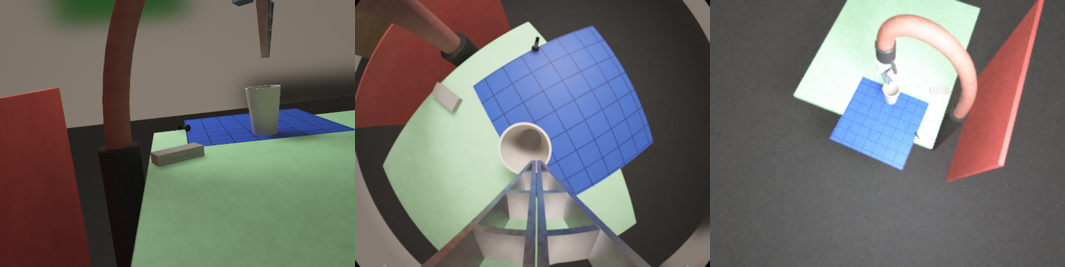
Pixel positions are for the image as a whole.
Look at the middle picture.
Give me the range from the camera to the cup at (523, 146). About 29.9 centimetres.
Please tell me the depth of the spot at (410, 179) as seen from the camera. About 34.7 centimetres.
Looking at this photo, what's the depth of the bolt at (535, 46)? About 26.2 centimetres.
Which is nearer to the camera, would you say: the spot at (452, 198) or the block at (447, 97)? The block at (447, 97).
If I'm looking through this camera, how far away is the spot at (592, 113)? About 28.6 centimetres.
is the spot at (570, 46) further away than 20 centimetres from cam Yes.
